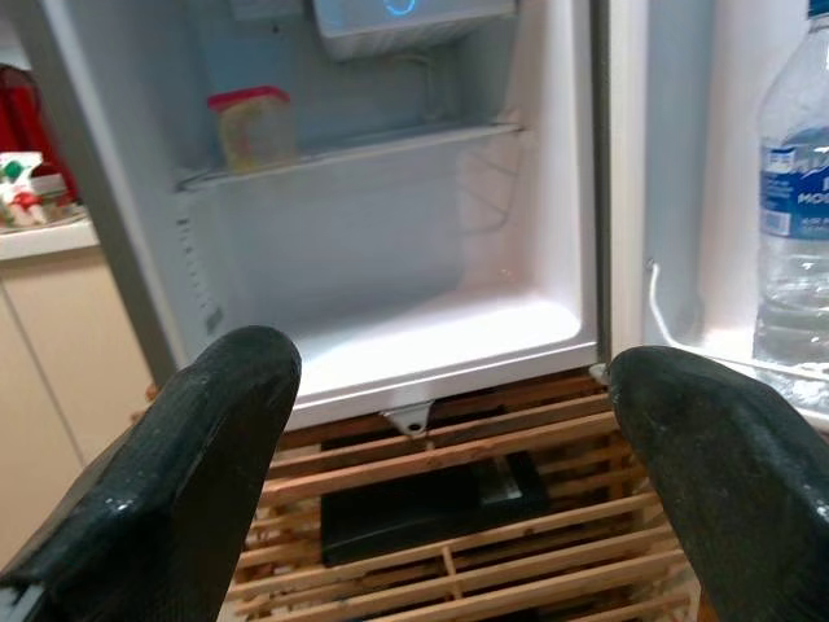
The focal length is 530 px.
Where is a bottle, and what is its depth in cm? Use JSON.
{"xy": [793, 314], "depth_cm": 29.1}
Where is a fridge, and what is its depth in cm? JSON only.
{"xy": [516, 200], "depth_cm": 58.7}
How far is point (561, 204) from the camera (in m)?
0.47
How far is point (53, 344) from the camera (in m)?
0.85
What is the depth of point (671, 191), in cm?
31.8
